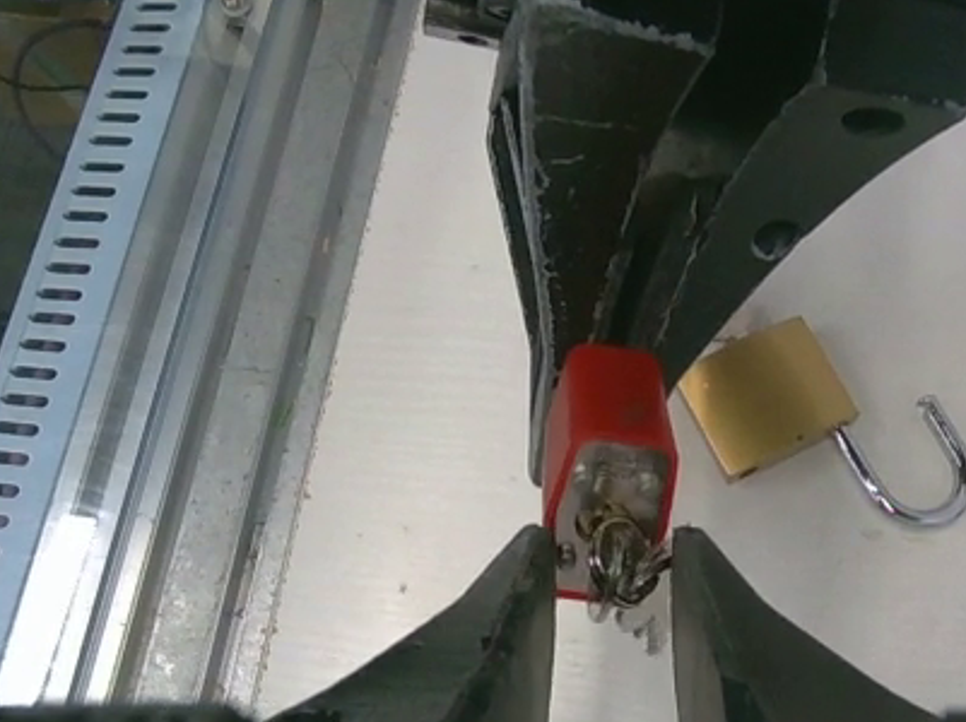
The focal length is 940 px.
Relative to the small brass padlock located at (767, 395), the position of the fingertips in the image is lower.
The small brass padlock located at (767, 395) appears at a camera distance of 30.2 cm.
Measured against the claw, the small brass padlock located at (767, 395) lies right.
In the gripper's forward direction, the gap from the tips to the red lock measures 0.8 cm.
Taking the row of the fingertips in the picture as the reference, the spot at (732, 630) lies below it.
